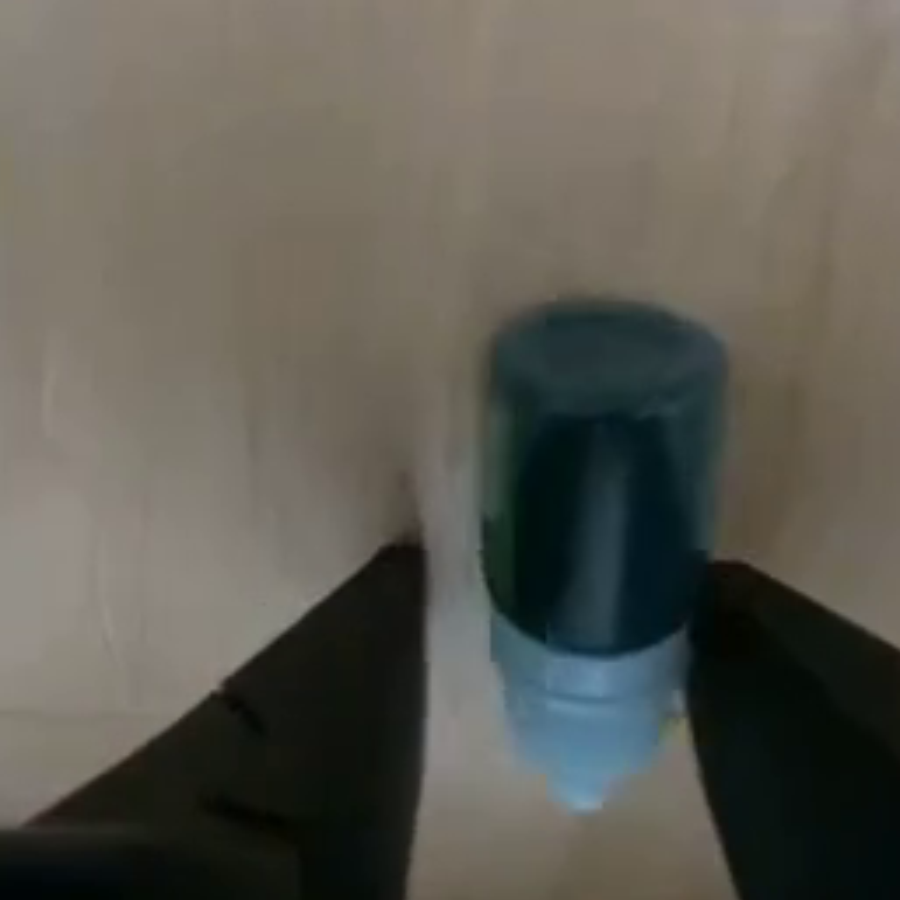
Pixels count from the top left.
Input: Let me know whether the small bottle exceeds 0.8 centimetres in width. Return a boolean.
Output: true
Input: How much does the small bottle measure along its longest side? Round it. Spell it out.
Output: five centimetres
Input: How far is the small bottle from me, looking through this camera? Round it. Spell it out.
Output: nine centimetres
